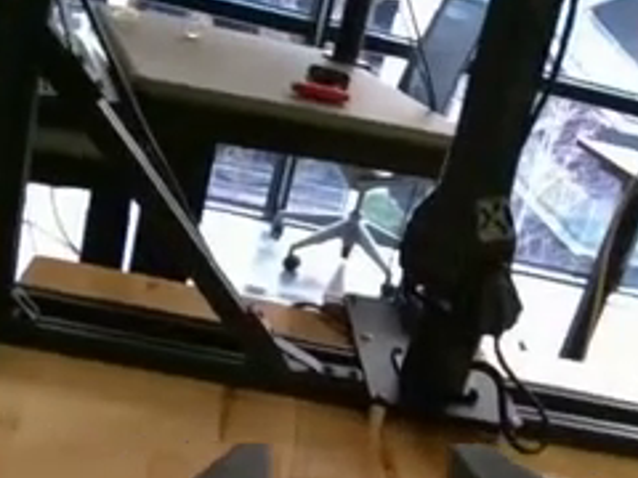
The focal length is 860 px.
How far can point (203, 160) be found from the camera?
1047 mm

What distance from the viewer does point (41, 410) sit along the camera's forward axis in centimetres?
57.3

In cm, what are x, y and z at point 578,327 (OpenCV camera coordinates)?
(85.6, 29.9, 287.1)

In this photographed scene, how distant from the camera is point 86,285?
77.1 cm

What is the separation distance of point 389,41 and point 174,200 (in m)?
2.972

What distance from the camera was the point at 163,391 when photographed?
636mm

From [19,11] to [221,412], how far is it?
308mm

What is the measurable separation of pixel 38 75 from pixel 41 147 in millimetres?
386

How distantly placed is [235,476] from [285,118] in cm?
97.6

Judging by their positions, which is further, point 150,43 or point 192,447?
point 150,43

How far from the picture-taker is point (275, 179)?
3.648 meters

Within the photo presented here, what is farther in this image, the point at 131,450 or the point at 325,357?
the point at 325,357

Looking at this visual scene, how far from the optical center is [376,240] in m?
3.576

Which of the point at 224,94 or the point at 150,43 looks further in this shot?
the point at 150,43

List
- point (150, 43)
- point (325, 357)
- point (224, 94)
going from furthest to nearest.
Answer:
1. point (150, 43)
2. point (224, 94)
3. point (325, 357)

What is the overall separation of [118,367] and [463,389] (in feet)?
0.920

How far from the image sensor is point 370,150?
1.090 meters

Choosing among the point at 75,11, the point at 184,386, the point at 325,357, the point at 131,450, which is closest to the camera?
the point at 131,450

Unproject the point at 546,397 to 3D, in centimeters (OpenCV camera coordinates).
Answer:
(20.2, 14.2, 76.6)

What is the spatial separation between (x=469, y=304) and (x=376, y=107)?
53.2 cm

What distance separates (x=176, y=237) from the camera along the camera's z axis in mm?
629

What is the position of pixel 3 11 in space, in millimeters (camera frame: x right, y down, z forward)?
(-206, -147, 571)

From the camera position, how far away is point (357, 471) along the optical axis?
1.957 feet
